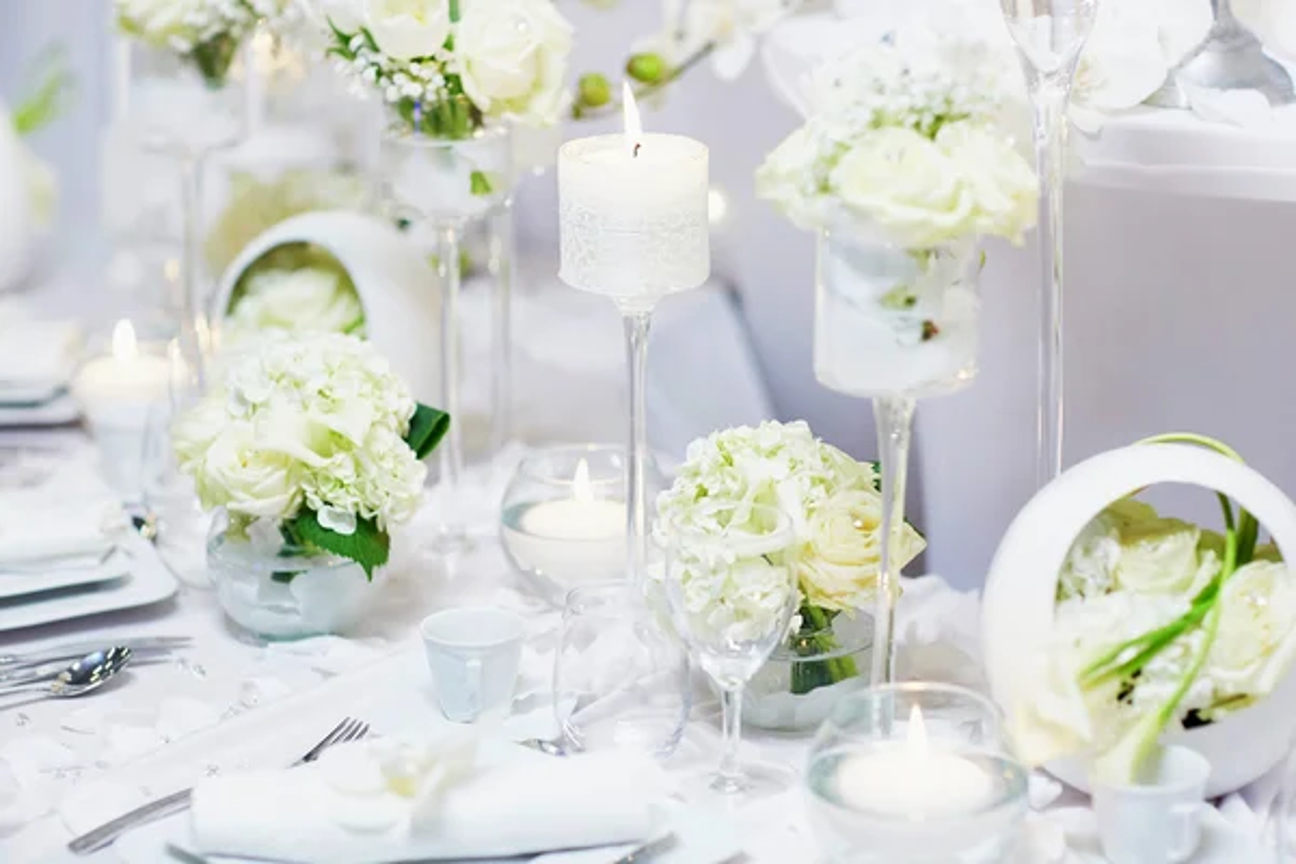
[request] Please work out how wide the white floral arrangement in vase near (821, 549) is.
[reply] Close to 155 millimeters.
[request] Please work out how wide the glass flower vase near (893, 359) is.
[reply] Close to 90 millimeters.
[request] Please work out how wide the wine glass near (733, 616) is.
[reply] Close to 68 millimeters.
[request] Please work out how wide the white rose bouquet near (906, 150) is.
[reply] Close to 140 millimeters.
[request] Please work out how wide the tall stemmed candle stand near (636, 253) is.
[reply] Close to 93 millimeters.
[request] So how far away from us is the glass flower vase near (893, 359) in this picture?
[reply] The depth is 1600 millimeters.
